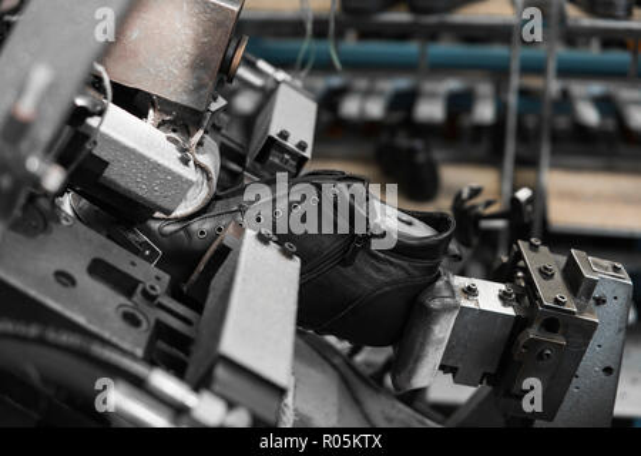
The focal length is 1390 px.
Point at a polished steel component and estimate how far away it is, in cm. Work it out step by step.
Pixel: (249, 327)
Endpoints: (244, 406), (257, 234)
Size in pixels = √((257 − 244)² + (406 − 234)²) = 172 px
Real size ≈ 11.8 cm
Distance from the camera = focal length × real size ÷ size in pixels = 1390 × 11.8 ÷ 172 = 95.4 cm
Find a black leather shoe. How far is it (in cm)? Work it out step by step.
Pixel: (336, 262)
Endpoints: (157, 228), (433, 280)
Size in pixels = √((433 − 157)² + (280 − 228)²) = 281 px
Real size ≈ 23.0 cm
Distance from the camera = focal length × real size ÷ size in pixels = 1390 × 23.0 ÷ 281 = 113.8 cm
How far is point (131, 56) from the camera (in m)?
1.167
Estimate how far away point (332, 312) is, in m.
1.166
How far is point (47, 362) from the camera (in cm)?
93.3
